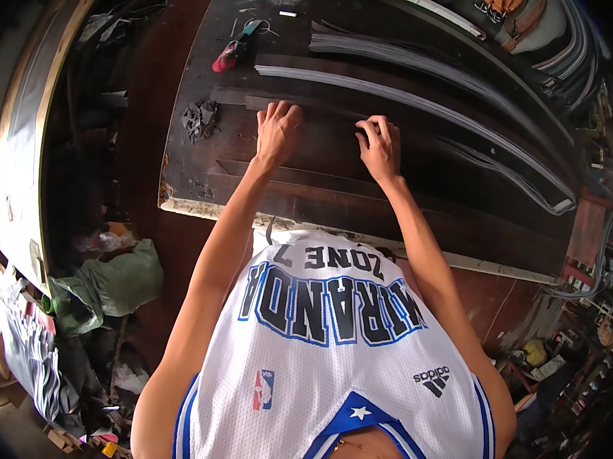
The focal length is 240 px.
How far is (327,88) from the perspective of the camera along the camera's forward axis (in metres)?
0.455

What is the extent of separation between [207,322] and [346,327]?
0.547ft

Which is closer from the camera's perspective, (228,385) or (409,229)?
(228,385)

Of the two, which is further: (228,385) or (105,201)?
(105,201)

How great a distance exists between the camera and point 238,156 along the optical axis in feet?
1.576

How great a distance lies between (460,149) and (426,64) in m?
0.223

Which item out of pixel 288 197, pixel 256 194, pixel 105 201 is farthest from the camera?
pixel 105 201

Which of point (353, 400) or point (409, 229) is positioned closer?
point (353, 400)

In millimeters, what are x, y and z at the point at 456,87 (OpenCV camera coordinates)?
(374, -349, 414)

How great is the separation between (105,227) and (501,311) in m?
3.320

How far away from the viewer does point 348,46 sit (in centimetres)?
39.5

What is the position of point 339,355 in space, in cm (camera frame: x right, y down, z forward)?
(3.4, 12.5, 20.9)

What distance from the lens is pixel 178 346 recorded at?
8.70 inches

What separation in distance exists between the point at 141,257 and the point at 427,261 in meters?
1.492

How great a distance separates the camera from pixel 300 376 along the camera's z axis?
182 mm

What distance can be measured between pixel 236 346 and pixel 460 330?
0.988 ft

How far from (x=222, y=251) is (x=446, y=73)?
634 millimetres

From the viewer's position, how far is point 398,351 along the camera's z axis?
0.214m

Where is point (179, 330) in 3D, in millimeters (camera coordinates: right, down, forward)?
(-158, 128, 245)

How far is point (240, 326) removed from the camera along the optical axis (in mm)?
244

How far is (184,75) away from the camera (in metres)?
0.417

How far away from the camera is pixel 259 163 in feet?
1.315

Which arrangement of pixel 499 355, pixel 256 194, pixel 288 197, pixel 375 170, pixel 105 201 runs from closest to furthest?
pixel 256 194
pixel 375 170
pixel 288 197
pixel 105 201
pixel 499 355
